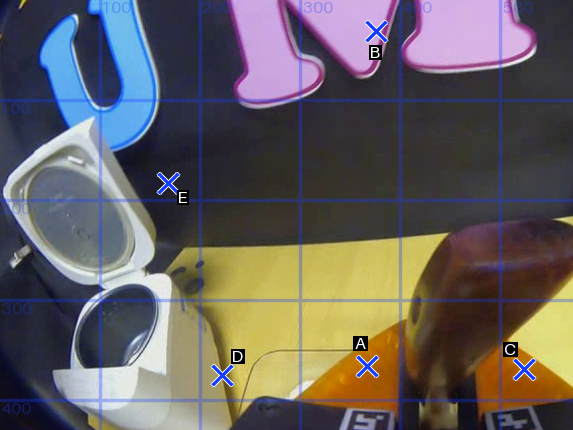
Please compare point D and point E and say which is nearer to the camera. Point D
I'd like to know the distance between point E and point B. 18.3 inches
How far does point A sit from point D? 16.7 inches
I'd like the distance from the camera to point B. 11.2 inches
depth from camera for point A 4.1 inches
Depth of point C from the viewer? 3.0 inches
